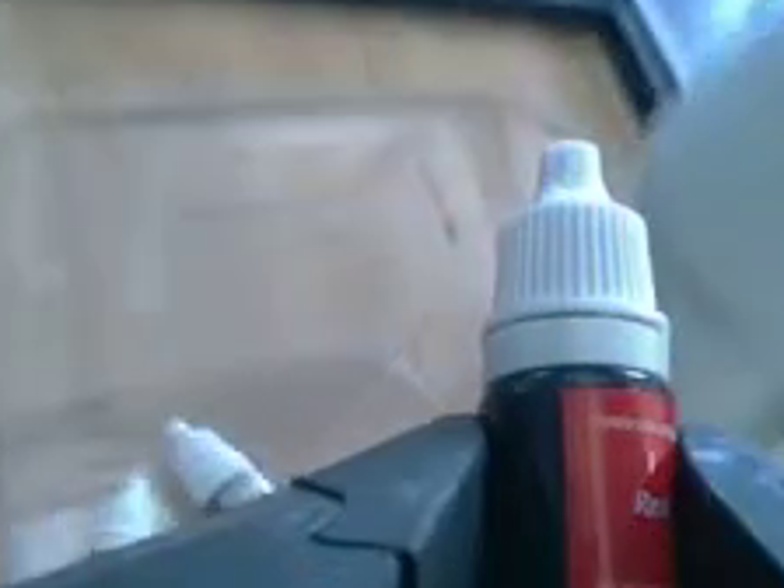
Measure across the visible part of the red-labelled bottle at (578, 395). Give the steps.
Real size ~ 1.7 cm
Edge pixels: (484, 395), (670, 395)
Size in the image = 670 - 484 = 186 px
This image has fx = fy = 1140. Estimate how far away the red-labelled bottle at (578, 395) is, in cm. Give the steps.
Depth = focal length * real size / size in the image = 1140 * 1.7 / 186 = 10.4 cm
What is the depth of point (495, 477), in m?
0.099
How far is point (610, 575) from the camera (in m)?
0.092
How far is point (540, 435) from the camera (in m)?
0.097
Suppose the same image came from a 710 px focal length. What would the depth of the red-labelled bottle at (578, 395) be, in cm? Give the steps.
Depth = focal length * real size / size in the image = 710 * 1.7 / 186 = 6.5 cm
